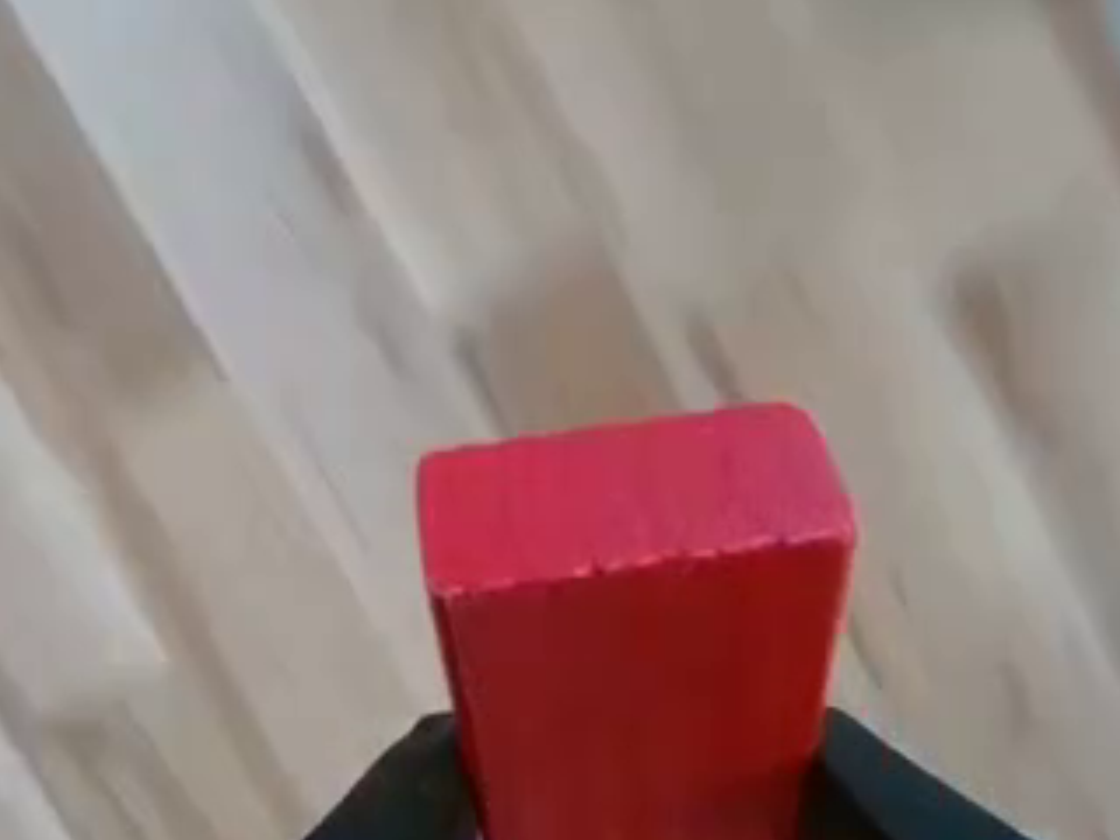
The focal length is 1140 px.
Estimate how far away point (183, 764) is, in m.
0.26
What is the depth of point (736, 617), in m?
0.08
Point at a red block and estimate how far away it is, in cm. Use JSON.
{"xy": [642, 544], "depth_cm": 7.8}
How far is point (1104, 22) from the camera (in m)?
0.22
